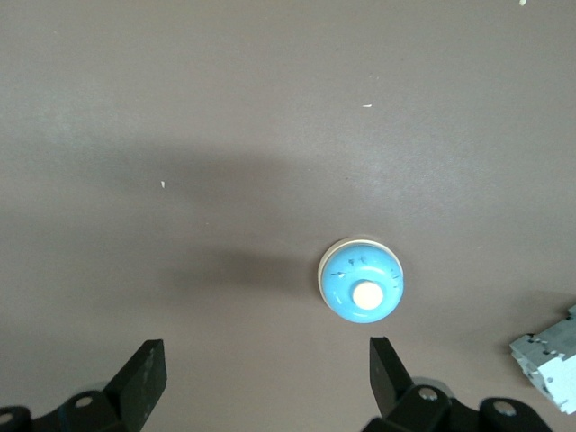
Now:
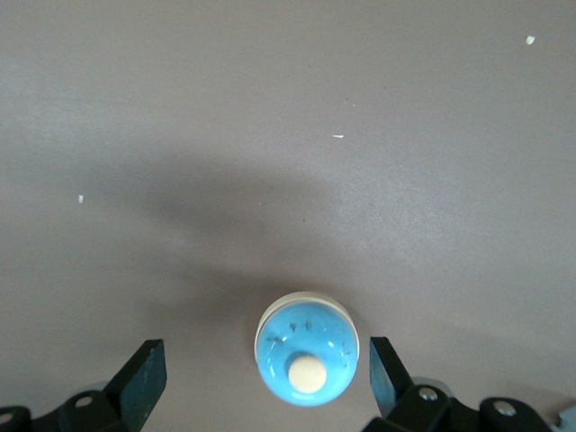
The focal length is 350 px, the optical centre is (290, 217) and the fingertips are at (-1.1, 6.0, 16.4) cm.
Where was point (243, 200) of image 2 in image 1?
[293, 167]
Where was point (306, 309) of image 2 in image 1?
[359, 248]
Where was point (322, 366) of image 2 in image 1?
[379, 288]
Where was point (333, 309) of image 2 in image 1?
[378, 246]
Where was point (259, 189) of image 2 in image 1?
[306, 157]
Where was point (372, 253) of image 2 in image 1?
[404, 199]
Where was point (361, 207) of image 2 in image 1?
[392, 162]
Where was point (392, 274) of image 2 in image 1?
[423, 214]
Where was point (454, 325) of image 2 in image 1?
[478, 249]
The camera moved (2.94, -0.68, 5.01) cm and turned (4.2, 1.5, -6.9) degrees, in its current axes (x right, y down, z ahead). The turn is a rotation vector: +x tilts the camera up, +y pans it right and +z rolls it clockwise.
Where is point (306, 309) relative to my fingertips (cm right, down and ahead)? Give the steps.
Same point in image 1: (359, 248)
Lens distortion: small
Corrected for the turn = (359, 248) rotated by (-4.2, -1.5, 6.9) degrees = (344, 281)
Disparity in x = 344 - 306 = 38 px
Pixels from centre = 344 - 290 = 54 px
Depth = (focal length * move right - pixels from centre * move ahead) / disparity = (350 * 2.94 - 54 * 5.01) / 38 = (1029 - 270.54) / 38 = 758.46 / 38 = 20.0 cm
Right of the camera = (x - centre x) * depth / focal length = (306 - 290) * 20.0 / 350 = 0.9 cm
Down from the camera = (y - centre y) * depth / focal length = (309 - 217) * 20.0 / 350 = 5.3 cm
Offset = (right, down, depth) - fingertips = (0.9, 5.3, 20.0) - (-1.1, 6.0, 16.4) = (2.0, -0.7, 3.6) cm
Is that point where the fingertips would close? no
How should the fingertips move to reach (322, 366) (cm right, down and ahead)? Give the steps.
Same point in image 1: (379, 288)
Lens distortion: small
Corrected for the turn = (379, 288) rotated by (-4.2, -1.5, 6.9) degrees = (360, 324)
Disparity in y = 324 - 366 = -42 px
Pixels from centre = 324 - 217 = 107 px
Depth = (focal length * move down - pixels from centre * move ahead) / disparity = (350 * (-0.68) - 107 * 5.01) / (-42) = (-238 - 536.07) / (-42) = -774.07 / (-42) = 18.4 cm
Right of the camera = (x - centre x) * depth / focal length = (322 - 290) * 18.4 / 350 = 1.7 cm
Down from the camera = (y - centre y) * depth / focal length = (366 - 217) * 18.4 / 350 = 7.8 cm
Offset = (right, down, depth) - fingertips = (1.7, 7.8, 18.4) - (-1.1, 6.0, 16.4) = (2.8, 1.8, 2.0) cm
Is that point where the fingertips would close? no
